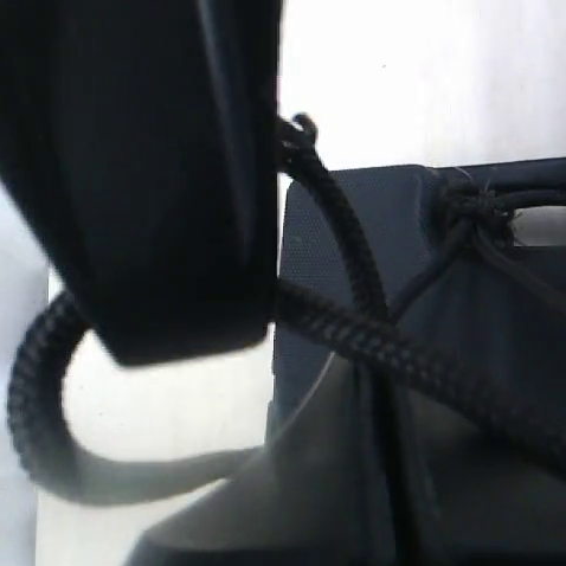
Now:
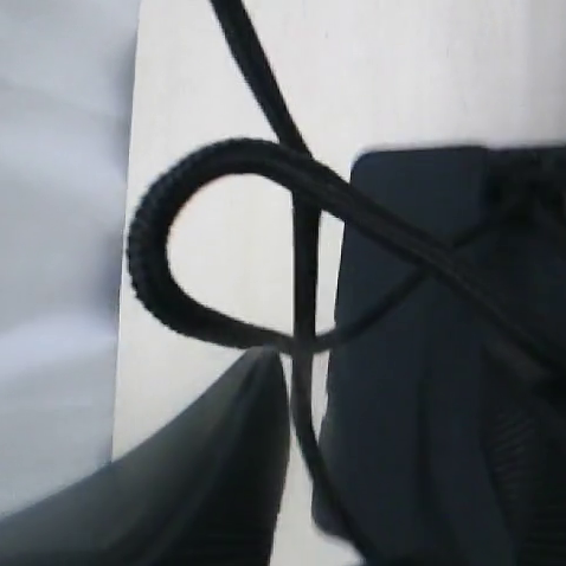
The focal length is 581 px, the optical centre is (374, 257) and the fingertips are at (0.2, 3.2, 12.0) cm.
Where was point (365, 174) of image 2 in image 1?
[298, 204]
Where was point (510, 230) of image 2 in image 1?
[458, 262]
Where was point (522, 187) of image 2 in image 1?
[467, 214]
